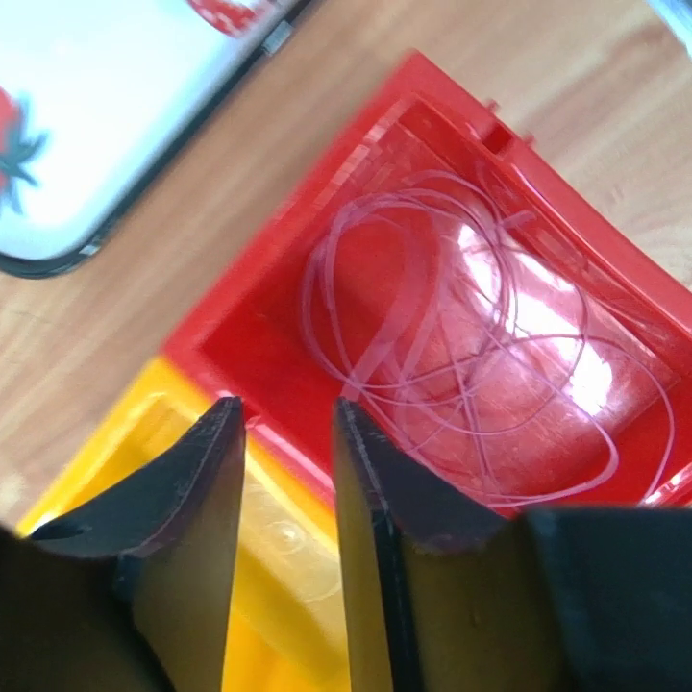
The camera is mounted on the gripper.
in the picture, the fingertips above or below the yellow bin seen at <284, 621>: Above
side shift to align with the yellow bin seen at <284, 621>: Left by 0.1 centimeters
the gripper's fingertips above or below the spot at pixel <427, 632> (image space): Above
